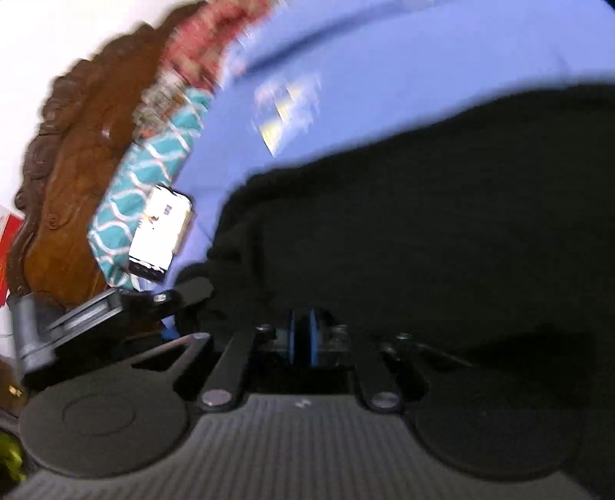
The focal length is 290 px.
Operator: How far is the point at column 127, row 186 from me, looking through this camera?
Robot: About 71.7 centimeters.
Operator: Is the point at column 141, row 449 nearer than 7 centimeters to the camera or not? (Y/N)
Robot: Y.
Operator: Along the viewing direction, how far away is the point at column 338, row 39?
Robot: About 40.0 centimeters.
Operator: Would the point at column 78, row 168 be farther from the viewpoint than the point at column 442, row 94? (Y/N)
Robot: Y.
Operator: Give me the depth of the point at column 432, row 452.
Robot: About 4.0 centimeters.
